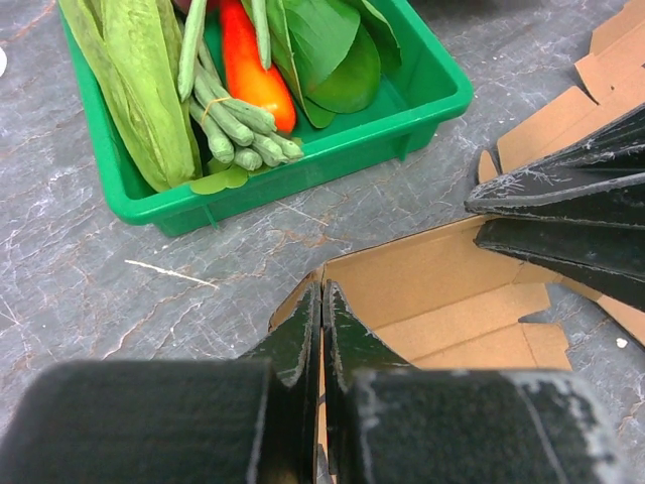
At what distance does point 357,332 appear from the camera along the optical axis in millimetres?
97

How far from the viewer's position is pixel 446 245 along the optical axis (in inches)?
6.93

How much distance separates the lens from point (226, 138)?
224 millimetres

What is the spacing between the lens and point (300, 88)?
287mm

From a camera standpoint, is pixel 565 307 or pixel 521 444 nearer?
pixel 521 444

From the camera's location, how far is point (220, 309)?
0.263 meters

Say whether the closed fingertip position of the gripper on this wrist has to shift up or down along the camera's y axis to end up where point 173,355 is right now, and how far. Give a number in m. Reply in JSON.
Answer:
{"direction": "down", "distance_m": 0.052}

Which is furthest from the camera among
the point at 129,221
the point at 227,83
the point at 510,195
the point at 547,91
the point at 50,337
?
the point at 547,91

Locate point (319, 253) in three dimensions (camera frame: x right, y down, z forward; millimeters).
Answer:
(-6, 8, 282)

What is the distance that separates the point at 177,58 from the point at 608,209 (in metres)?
0.274

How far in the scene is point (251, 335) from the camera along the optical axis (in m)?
0.257

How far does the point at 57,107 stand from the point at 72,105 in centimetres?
1.1

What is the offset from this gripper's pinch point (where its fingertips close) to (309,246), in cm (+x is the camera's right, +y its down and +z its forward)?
(-1.1, -1.7, 13.4)

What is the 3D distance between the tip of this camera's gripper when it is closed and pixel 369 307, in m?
0.062

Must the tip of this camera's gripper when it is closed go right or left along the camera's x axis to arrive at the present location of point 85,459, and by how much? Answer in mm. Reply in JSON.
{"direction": "left", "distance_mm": 16}

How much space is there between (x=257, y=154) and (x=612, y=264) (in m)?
0.167

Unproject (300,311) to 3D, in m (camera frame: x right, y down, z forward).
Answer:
(-0.008, 0.020, 0.114)

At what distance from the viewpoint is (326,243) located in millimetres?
285

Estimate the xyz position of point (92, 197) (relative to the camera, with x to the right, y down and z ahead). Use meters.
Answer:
(-0.177, -0.034, 0.294)

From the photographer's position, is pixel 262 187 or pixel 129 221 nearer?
pixel 129 221

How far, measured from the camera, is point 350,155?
0.274 m

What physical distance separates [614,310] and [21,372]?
1.264 ft

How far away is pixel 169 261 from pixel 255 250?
60 millimetres

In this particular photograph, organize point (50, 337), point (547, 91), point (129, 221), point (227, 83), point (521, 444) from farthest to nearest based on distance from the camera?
point (547, 91) > point (227, 83) > point (50, 337) > point (129, 221) > point (521, 444)

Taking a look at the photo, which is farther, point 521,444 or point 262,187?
point 262,187

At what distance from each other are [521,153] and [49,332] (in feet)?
1.200

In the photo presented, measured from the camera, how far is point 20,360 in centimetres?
24.5
